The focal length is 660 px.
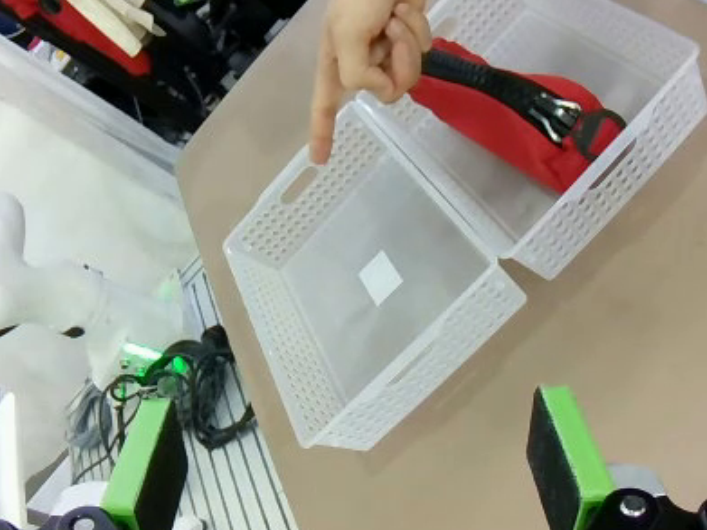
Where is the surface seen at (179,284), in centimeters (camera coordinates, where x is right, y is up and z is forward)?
(-31.2, -3.8, 115.7)

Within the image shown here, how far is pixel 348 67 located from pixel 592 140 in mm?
184

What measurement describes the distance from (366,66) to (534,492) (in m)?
0.32

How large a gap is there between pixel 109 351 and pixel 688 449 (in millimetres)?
871

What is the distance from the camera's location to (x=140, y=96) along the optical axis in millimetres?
2396

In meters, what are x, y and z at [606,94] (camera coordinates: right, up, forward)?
(0.223, 0.147, 0.535)

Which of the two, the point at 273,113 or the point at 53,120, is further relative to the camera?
the point at 53,120

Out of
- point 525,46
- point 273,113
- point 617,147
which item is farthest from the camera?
point 273,113

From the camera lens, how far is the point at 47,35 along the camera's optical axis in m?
1.96

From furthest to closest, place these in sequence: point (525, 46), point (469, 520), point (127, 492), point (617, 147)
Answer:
point (525, 46)
point (469, 520)
point (617, 147)
point (127, 492)

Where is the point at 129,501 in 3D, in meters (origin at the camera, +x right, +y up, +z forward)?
(-0.037, -0.040, 0.102)

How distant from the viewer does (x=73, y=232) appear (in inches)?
78.55

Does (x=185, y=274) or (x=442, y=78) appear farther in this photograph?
(x=185, y=274)

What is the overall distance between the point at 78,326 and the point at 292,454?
51.8cm

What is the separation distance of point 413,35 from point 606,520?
0.39 meters

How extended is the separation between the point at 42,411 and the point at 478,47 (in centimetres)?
238.5

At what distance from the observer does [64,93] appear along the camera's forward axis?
207.6cm

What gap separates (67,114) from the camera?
1988 mm

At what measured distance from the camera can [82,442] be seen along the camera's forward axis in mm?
1137

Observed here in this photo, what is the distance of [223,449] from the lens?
90.0 centimetres

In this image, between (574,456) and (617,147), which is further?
(617,147)

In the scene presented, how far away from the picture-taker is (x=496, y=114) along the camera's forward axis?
533 mm

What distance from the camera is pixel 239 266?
679 mm
